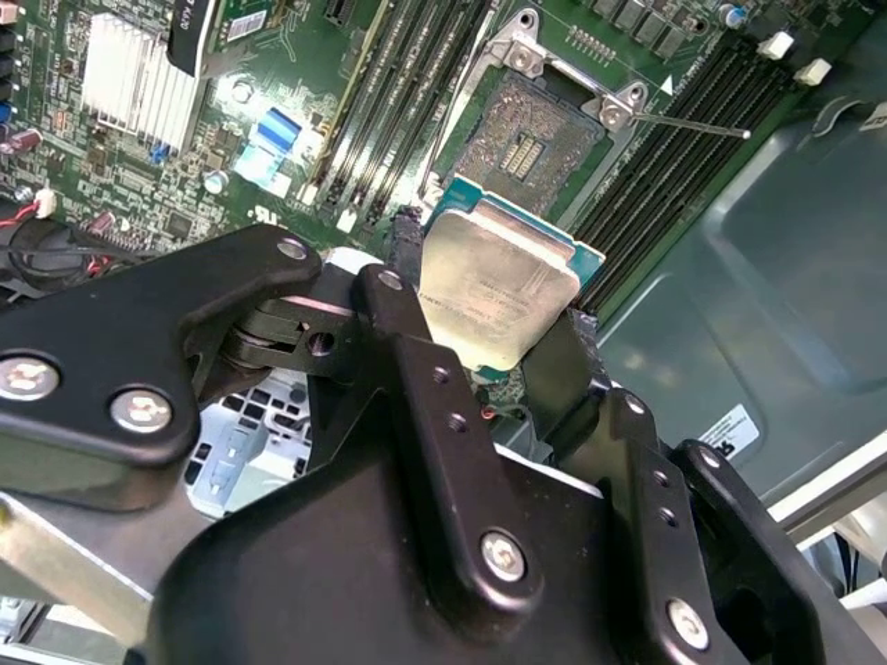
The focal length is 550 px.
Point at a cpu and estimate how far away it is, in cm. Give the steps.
Location: (502, 281)
Endpoints: (423, 243), (553, 322)
Size in pixels = √((553 - 423)² + (322 - 243)²) = 152 px
Actual size ≈ 4.3 cm
Distance from the camera = focal length · actual size / size in pixels = 550 · 4.3 / 152 = 15.6 cm
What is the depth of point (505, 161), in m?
0.250
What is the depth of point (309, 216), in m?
0.272
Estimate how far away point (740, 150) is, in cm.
24.4
